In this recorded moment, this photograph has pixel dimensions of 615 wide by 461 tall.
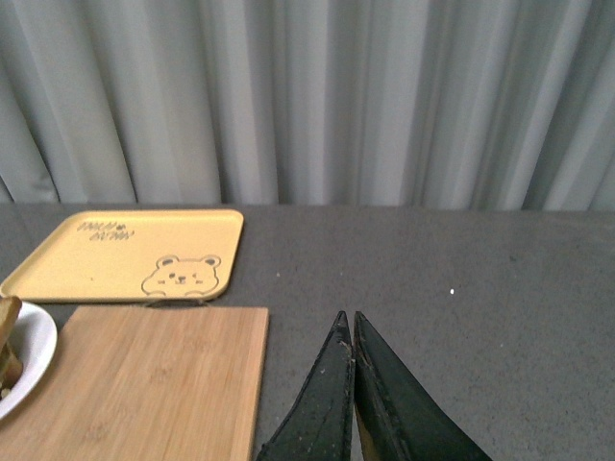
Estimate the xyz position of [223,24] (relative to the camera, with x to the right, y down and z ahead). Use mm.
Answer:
(-128, -320, 577)

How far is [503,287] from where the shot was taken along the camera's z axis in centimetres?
52.3

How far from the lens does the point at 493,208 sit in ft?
2.43

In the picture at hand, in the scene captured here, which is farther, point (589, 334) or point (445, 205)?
point (445, 205)

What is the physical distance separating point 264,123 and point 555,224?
539mm

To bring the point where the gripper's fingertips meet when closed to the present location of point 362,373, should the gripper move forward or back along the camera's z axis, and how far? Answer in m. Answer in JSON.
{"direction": "back", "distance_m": 0.022}

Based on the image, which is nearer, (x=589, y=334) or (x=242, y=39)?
(x=589, y=334)

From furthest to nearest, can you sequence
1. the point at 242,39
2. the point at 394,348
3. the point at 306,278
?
1. the point at 242,39
2. the point at 306,278
3. the point at 394,348

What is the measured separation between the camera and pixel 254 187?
2.372 feet

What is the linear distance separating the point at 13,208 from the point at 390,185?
0.72 m

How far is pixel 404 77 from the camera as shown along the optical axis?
0.61 m

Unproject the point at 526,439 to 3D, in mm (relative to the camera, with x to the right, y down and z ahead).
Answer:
(199, 186, 345)

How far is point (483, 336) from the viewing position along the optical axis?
44.8 centimetres

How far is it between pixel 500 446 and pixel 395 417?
13.98 inches

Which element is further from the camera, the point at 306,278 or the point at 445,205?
the point at 445,205

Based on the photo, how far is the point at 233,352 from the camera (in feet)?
1.32

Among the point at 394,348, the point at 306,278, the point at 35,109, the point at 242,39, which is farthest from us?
the point at 35,109

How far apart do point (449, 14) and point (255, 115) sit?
340 millimetres

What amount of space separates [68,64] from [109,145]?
0.14 meters

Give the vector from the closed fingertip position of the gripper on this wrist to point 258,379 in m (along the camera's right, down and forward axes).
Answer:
(-0.057, 0.118, 0.271)

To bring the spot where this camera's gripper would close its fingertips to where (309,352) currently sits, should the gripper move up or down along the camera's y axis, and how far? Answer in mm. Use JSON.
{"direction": "down", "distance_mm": 108}

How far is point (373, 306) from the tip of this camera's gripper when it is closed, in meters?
0.40

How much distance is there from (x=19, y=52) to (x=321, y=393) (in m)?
0.76

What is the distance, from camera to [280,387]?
387 mm

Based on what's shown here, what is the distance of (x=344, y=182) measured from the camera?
742mm

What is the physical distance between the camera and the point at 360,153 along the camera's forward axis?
0.71m

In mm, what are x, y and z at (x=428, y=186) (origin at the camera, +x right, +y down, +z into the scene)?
(233, -94, 743)
